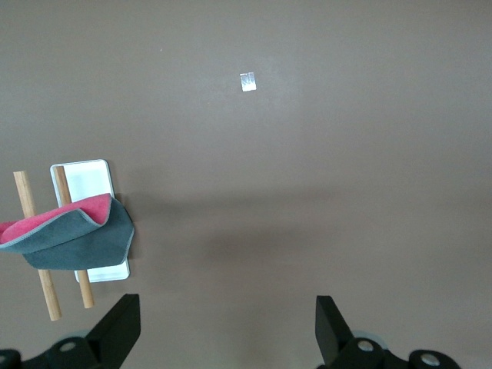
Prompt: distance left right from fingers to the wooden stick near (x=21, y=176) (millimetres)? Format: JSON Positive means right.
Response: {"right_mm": -317}

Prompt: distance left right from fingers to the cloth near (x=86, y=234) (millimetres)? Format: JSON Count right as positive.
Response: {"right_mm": -253}

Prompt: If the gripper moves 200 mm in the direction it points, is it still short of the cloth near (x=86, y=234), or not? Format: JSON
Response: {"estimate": true}

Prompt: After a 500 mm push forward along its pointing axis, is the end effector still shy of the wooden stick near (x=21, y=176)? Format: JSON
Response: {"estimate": false}

